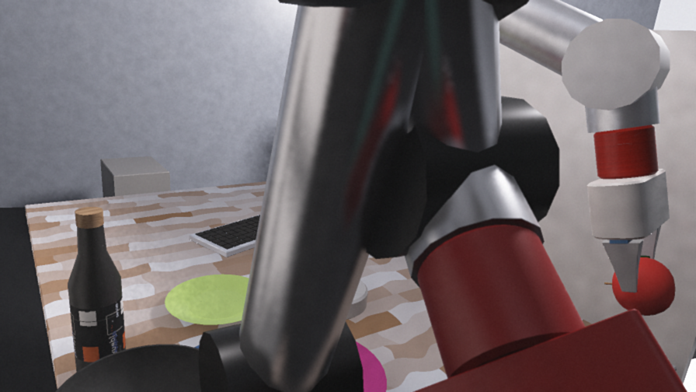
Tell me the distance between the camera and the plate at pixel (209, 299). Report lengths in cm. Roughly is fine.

Close to 84cm.

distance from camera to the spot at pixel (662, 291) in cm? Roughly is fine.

The camera is 52cm from the spot at pixel (662, 291).

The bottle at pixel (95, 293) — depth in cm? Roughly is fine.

58cm from the camera.

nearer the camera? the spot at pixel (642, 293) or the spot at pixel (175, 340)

It looks like the spot at pixel (642, 293) is nearer.

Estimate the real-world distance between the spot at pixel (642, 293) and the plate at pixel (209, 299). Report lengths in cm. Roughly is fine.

Roughly 65cm in a straight line.

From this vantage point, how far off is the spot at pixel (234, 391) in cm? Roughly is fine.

Roughly 35cm.

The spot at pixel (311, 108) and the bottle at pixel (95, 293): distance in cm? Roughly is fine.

Roughly 47cm.

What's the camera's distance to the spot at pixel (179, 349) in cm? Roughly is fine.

Somewhere near 62cm.

